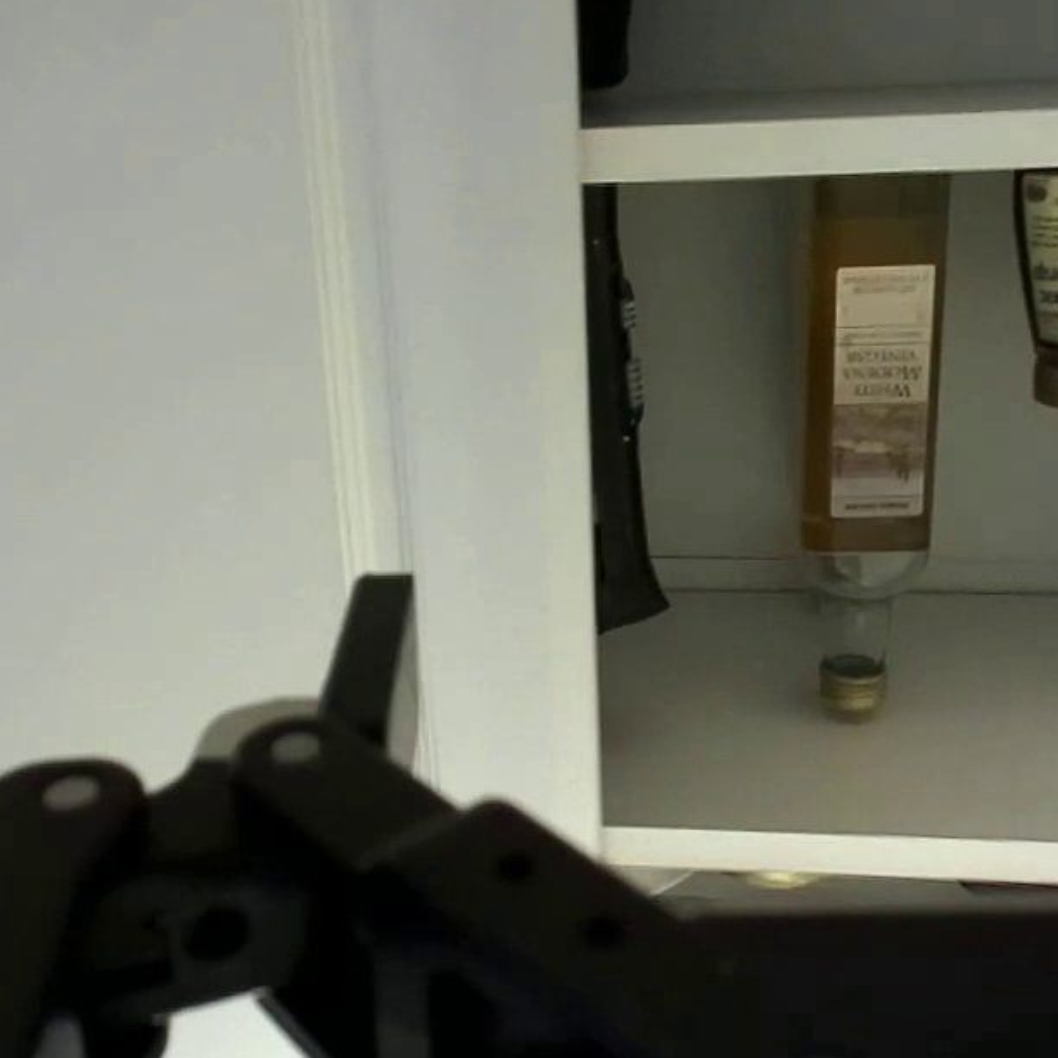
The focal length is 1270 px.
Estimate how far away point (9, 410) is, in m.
0.46
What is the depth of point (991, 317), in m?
0.68
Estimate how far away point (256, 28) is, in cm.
40.5
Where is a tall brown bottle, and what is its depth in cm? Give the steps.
Pixel: (877, 215)
Endpoints: (806, 367), (935, 371)
Size in pixels = √((935 - 806)² + (371 - 367)²) = 129 px
True size ≈ 5.3 cm
Distance = focal length · true size / size in pixels = 1270 · 5.3 / 129 = 52.2 cm
